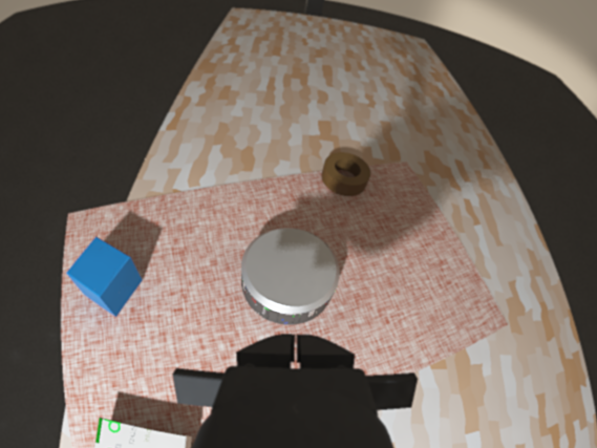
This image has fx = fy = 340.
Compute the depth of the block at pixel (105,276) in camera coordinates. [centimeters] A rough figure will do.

24 cm

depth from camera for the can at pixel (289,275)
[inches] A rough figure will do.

11 in

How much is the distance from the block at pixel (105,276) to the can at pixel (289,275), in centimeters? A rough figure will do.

15 cm

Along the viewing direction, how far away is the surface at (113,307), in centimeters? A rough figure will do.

25 cm

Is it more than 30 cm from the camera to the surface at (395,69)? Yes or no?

yes

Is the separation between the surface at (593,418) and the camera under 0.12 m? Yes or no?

no

